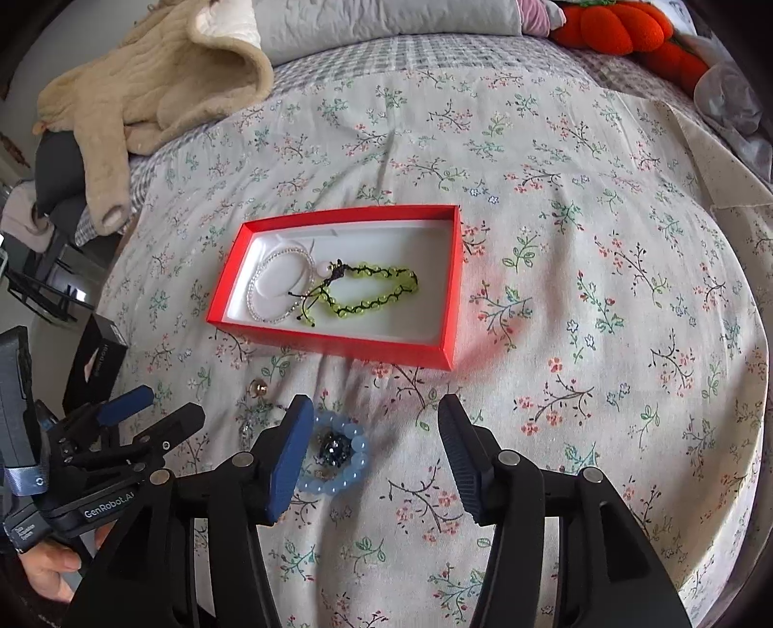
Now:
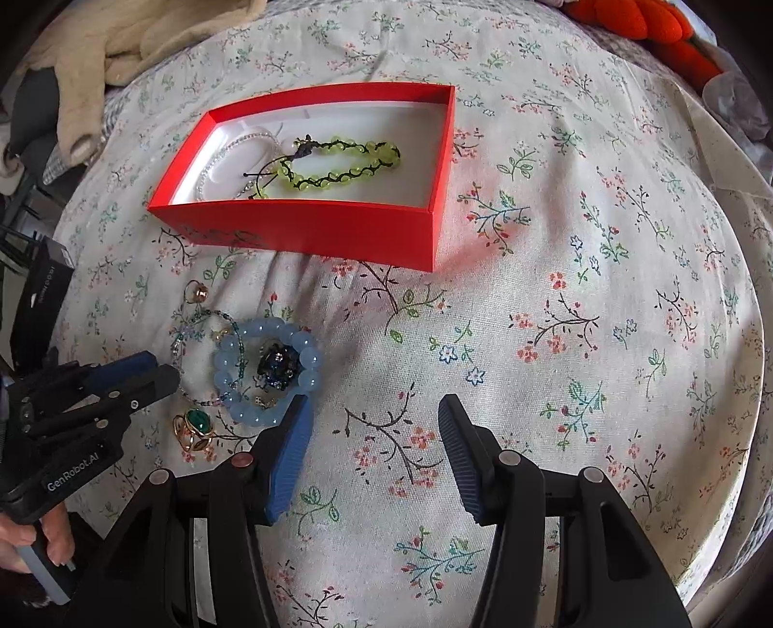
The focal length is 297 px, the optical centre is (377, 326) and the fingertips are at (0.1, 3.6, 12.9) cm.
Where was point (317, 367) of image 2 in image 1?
[365, 451]
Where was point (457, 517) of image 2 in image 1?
[475, 555]
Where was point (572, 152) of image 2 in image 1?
[570, 228]
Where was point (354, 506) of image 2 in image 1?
[397, 550]
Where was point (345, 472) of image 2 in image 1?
[389, 525]
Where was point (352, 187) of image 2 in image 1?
[381, 311]
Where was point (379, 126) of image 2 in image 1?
[397, 247]
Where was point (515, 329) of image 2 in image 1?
[518, 410]
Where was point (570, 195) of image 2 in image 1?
[568, 279]
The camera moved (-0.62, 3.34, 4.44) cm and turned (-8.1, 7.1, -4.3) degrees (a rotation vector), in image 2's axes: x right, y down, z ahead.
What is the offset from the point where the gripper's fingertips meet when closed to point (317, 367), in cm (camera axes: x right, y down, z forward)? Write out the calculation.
Match in image 1: (365, 451)
Lens distortion: too large to triangulate
Depth by eye ≈ 15.0 cm
Right of the camera = (x − centre x) × depth ÷ focal length = (317 − 377) × 15.0 ÷ 297 = -3.0 cm
Down from the camera = (y − centre y) × depth ÷ focal length = (367 − 326) × 15.0 ÷ 297 = 2.1 cm
From the fingertips = (right, down, depth) − fingertips = (-3.0, 2.1, 15.0) − (0.1, 3.6, 12.9) = (-3.1, -1.5, 2.1) cm
If I closed now, would that point be between the fingertips? no
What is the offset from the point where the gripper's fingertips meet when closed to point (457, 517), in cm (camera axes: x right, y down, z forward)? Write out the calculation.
Match in image 1: (475, 555)
Lens distortion: too large to triangulate
Depth by eye ≈ 12.0 cm
Right of the camera ≈ 3.9 cm
Down from the camera ≈ 9.4 cm
From the fingertips = (right, down, depth) − fingertips = (3.9, 9.4, 12.0) − (0.1, 3.6, 12.9) = (3.8, 5.8, -0.9) cm
If I closed now, would that point be between the fingertips? no
